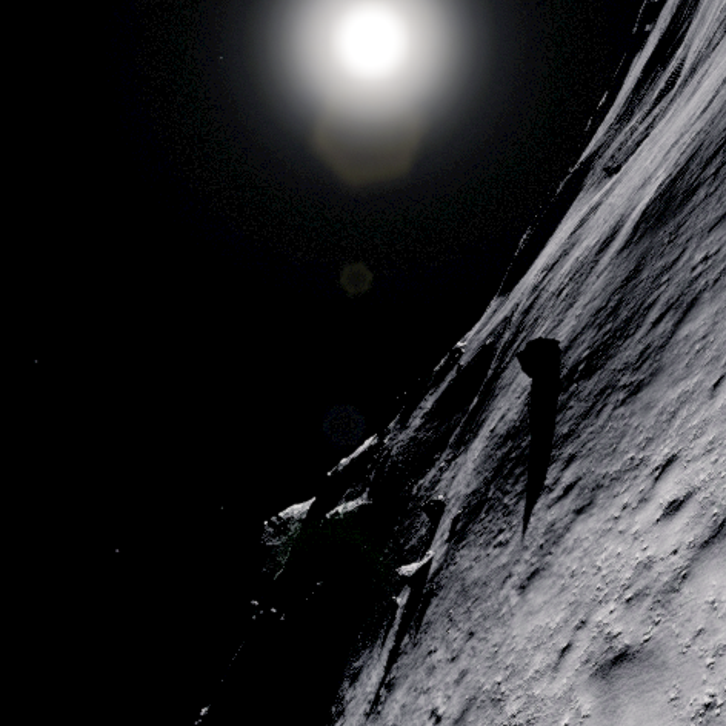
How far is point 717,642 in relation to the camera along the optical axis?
4124 millimetres

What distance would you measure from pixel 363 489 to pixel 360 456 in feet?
26.4

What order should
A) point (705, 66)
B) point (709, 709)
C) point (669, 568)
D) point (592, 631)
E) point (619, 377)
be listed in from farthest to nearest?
point (705, 66) > point (619, 377) > point (592, 631) > point (669, 568) > point (709, 709)

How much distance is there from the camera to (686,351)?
28.0ft

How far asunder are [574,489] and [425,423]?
3602cm

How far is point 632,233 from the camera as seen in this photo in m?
16.6

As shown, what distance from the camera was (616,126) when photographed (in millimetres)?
51443

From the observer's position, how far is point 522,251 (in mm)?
56990

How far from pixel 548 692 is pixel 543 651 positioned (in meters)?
0.86

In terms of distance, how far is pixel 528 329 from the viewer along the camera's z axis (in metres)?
26.1

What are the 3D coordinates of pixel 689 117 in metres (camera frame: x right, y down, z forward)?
(13.10, -9.88, 19.61)

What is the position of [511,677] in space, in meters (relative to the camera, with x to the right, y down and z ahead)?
(2.20, 4.63, 7.57)

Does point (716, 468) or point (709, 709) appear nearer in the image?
point (709, 709)

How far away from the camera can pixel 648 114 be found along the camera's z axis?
37732 millimetres

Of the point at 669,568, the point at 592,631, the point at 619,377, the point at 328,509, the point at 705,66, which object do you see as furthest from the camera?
the point at 328,509

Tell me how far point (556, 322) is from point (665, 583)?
1658 centimetres

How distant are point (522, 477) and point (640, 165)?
19043 millimetres

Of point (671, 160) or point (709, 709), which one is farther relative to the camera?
point (671, 160)

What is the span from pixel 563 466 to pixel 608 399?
1.77 metres

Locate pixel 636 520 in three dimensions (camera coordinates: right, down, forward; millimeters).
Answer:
(3685, 2106, 6842)

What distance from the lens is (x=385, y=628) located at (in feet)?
82.5

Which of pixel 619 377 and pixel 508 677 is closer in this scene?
pixel 508 677

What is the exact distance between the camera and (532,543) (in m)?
10.3
